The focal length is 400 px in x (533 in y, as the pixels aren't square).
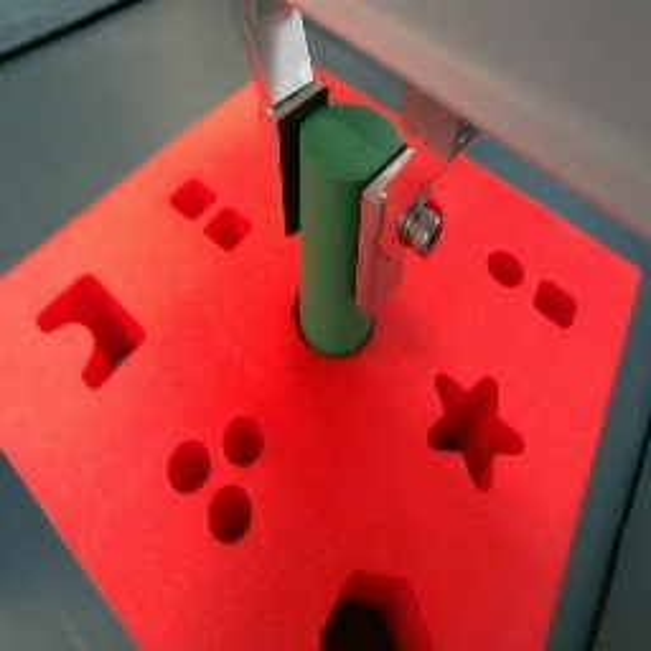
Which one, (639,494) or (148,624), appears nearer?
(148,624)

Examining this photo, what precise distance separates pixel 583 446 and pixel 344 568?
0.100 metres

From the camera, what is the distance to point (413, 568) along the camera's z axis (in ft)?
0.426

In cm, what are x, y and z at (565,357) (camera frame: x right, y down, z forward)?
(10.7, 1.0, 17.1)

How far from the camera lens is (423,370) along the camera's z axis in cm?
16.4

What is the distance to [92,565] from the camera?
0.125 meters

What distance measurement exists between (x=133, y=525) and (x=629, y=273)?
236mm

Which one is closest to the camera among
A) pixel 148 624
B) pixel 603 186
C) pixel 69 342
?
pixel 603 186

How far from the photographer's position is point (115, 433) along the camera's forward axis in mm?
144

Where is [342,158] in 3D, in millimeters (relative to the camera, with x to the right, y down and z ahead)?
(7, -38, 119)

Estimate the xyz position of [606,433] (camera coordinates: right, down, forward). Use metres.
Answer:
(0.154, 0.044, 0.210)

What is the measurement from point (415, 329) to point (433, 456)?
4.3 centimetres

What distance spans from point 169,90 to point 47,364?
23.4 cm

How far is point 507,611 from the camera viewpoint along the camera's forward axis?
126 mm

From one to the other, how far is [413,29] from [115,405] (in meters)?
0.138

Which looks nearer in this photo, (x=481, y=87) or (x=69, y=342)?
(x=481, y=87)

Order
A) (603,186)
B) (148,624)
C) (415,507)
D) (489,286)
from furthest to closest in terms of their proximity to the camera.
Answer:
(489,286) → (415,507) → (148,624) → (603,186)

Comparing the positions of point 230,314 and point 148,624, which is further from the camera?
point 230,314

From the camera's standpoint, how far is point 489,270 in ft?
0.660

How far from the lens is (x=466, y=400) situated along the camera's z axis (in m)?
0.168

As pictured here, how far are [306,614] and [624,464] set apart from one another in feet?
0.596

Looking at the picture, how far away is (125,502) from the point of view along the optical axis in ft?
0.439

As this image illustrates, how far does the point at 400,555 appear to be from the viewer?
131 mm
